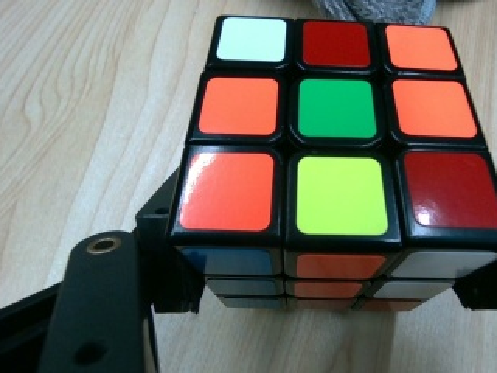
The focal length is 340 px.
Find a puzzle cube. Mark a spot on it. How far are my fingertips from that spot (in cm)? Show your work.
Where the fingertips would meet: at (326, 192), depth ≈ 11.2 cm
Puzzle cube: at (339, 132), depth ≈ 7.2 cm
Ahead = object depth - fingertip depth = 7.2 - 11.2 = -4.0 cm
Right of the fingertips ≈ -0.1 cm
Down from the fingertips ≈ -1.3 cm
Distance = √(ahead² + right² + down²) = √((-4.0)² + (-0.1)² + (-1.3)²) = 4.2 cm
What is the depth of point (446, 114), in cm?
7.5
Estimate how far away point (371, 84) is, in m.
0.08
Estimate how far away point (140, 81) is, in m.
0.16
